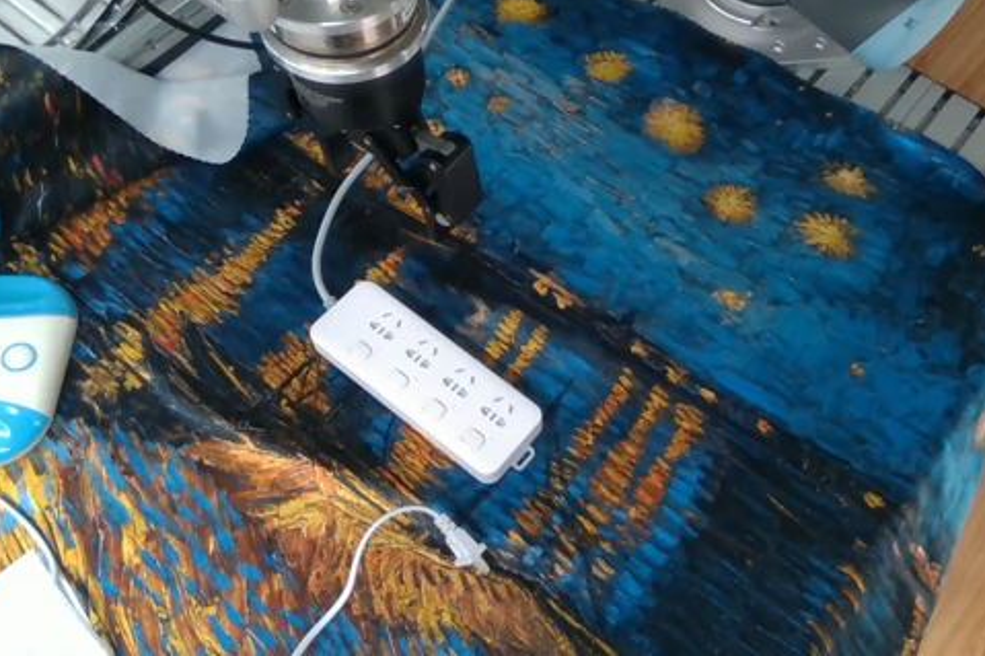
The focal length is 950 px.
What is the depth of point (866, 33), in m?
0.877
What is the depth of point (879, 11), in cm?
85.7
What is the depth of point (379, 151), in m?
0.560
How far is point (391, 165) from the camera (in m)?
0.566
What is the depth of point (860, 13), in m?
0.868
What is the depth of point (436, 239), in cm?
62.4
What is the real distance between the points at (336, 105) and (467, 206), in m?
0.104
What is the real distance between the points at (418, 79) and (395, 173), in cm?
6.5
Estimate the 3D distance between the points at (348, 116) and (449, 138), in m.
0.058
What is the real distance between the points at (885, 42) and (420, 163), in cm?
49.6
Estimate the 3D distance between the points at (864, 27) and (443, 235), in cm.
48.3
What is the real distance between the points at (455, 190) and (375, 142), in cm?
5.5
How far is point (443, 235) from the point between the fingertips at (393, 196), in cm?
5.4
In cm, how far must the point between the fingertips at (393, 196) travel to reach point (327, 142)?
5.5
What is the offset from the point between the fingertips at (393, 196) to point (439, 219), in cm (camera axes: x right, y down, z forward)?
3.7, 1.8, -4.3
